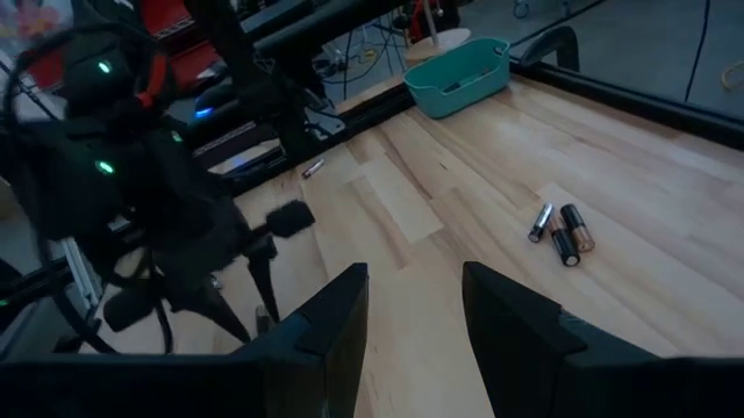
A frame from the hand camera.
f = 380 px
Is the small battery at (556, 224) to your left, gripper-wise? Answer in JSON.
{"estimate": false}
How deep is the small battery at (556, 224) relative to the fingertips, in the gripper's pointing direction? Answer in cm. A rough figure will do. Answer in JSON.
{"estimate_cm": 21}
